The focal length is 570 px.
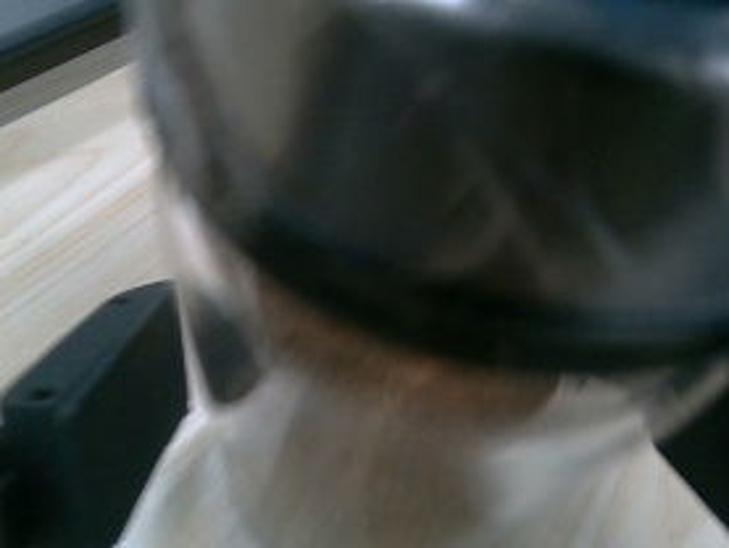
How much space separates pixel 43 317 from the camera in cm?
15.5

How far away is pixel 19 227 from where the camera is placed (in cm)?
17.3

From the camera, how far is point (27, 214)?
17.6cm

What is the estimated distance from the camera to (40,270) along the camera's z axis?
16.4 cm

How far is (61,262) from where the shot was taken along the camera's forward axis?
6.54 inches

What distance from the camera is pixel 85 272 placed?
0.540 feet
